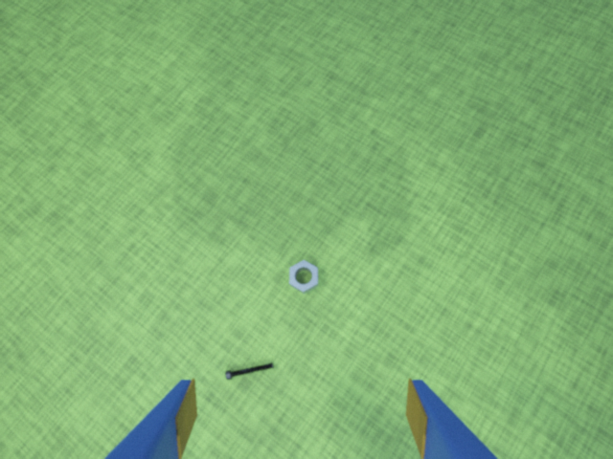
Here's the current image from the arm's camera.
What's the distance to the spot at pixel x=452, y=345 from the camera position? Measure in mm. Digits only. -> 265
How far does the spot at pixel x=304, y=152 sit from the nut at pixel x=297, y=270? Measure in mm. Digits only. -> 99
Please tell me the depth of the bolt at pixel x=247, y=370 as seen from the camera. Measure in mm. Digits only. -> 263
Estimate the camera's range to the nut at pixel x=297, y=270. Measure in mm. Digits only. -> 279
Farther one, the spot at pixel x=138, y=364 or the spot at pixel x=352, y=156? -> spot at pixel x=352, y=156
